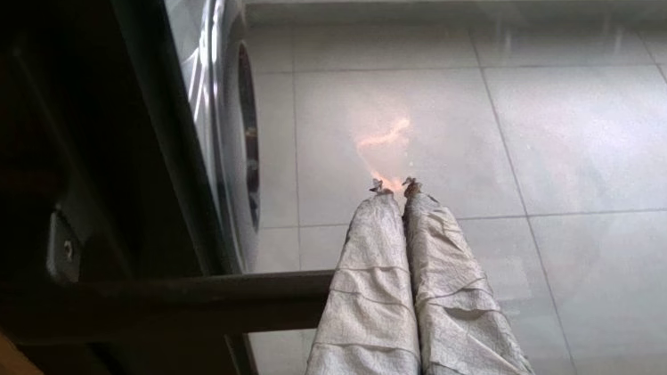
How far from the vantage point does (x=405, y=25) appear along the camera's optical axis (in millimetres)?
1959

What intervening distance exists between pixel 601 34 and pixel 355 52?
31.96 inches

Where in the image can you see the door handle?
(181,303)

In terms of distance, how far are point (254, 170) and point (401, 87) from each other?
29.76 inches

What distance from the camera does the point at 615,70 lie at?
185.6 centimetres

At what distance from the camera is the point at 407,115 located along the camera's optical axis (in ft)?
5.767

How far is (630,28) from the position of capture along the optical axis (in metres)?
1.952

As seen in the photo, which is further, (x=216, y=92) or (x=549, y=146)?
(x=549, y=146)

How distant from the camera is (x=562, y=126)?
5.693ft

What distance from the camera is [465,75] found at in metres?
1.842

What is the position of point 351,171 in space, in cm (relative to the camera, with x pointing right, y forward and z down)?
(5.2, 163.8, -4.1)

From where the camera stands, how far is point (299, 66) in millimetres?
1862

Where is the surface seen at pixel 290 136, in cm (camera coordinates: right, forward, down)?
(-12.0, 170.9, -14.2)

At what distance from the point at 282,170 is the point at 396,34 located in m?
0.638

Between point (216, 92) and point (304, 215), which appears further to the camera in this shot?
point (304, 215)

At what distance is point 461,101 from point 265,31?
677mm

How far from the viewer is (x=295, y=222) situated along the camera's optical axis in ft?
5.055
